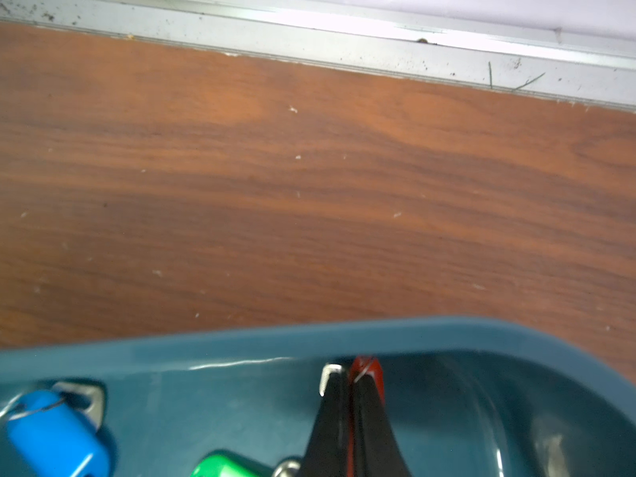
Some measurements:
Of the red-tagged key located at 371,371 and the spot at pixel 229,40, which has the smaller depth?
the red-tagged key located at 371,371
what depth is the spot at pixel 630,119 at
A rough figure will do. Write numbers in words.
thirteen centimetres
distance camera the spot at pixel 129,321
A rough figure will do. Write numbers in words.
thirteen centimetres
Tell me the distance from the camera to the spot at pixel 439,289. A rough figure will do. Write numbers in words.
twelve centimetres
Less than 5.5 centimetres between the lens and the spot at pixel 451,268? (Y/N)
N
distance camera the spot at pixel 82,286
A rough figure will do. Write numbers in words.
fourteen centimetres
